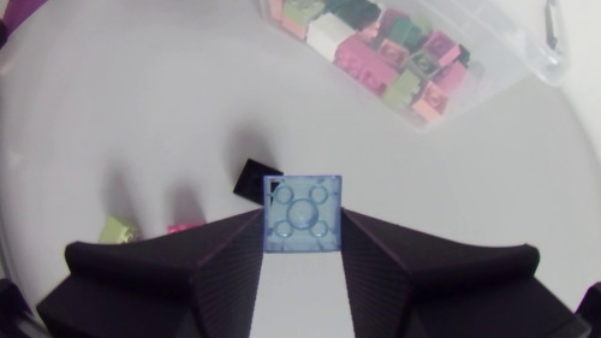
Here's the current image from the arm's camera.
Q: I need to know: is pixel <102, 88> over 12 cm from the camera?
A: yes
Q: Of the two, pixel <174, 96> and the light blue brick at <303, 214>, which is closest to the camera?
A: Pretty sure it's the light blue brick at <303, 214>.
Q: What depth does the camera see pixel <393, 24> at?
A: Roughly 17.1 cm.
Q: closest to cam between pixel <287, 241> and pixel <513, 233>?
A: Pixel <287, 241>, it seems.
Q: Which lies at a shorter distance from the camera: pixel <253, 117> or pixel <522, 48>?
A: Pixel <522, 48> is in front.
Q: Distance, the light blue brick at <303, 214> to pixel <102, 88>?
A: I'd say 29.3 cm.
